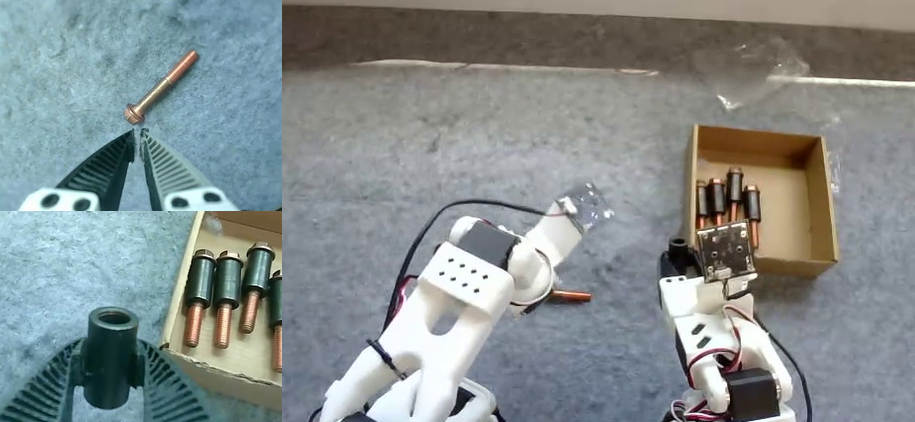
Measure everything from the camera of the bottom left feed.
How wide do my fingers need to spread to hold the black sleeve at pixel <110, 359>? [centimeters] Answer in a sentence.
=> The physical width of the black sleeve at pixel <110, 359> comes out to 2.2 cm.
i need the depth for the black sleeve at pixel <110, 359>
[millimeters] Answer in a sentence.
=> The distance between the lens and the black sleeve at pixel <110, 359> is 114 mm.
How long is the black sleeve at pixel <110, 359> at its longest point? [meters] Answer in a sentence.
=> In the real world, the longest dimension of the black sleeve at pixel <110, 359> is about 0.041 m.
